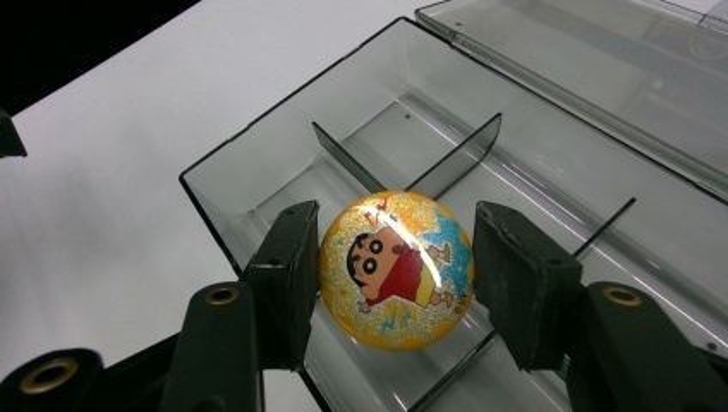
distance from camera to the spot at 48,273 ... 20 cm
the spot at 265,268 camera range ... 7 cm
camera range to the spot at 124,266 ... 19 cm
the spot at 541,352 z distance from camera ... 7 cm
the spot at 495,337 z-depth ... 14 cm
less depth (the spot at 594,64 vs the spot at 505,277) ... The spot at 505,277
